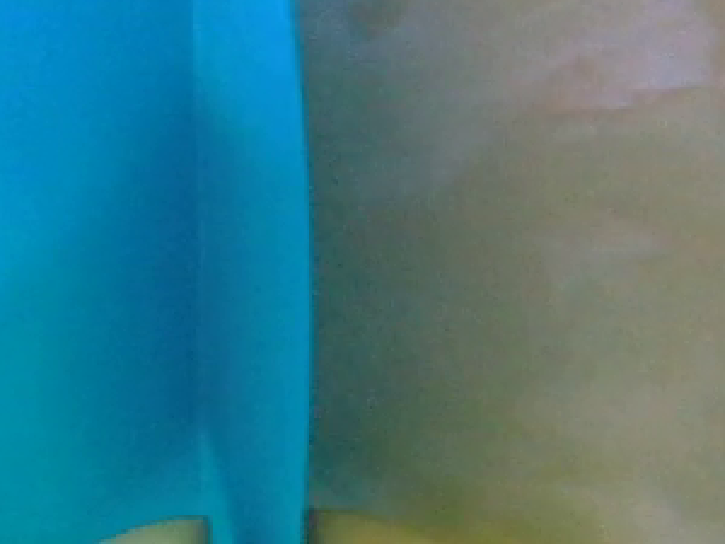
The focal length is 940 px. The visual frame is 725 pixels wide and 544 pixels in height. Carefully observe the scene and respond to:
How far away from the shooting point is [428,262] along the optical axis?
84 mm

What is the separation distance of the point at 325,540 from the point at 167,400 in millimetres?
21

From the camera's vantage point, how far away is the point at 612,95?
7.0 centimetres

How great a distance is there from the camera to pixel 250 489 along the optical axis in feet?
0.28

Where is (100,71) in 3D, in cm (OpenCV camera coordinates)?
(-2.3, -1.7, 7.9)

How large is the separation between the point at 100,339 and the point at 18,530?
22 millimetres

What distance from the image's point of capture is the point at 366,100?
3.24 inches

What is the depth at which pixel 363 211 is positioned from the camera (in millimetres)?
86

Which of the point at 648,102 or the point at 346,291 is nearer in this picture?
the point at 648,102

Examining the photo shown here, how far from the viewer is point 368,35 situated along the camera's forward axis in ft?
0.26

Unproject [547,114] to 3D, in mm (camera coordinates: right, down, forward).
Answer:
(14, -12, 74)

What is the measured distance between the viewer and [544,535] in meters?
0.09

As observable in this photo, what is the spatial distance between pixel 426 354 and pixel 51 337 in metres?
0.04

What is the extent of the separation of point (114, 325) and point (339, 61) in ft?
0.11

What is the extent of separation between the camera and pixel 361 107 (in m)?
0.08

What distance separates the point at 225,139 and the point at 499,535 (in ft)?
0.14

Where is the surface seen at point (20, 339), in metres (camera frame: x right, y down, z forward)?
(-0.032, 0.006, 0.085)

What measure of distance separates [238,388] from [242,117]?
0.081 ft

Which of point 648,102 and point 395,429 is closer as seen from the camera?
point 648,102

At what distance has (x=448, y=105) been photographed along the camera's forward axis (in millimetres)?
78

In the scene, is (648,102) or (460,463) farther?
(460,463)
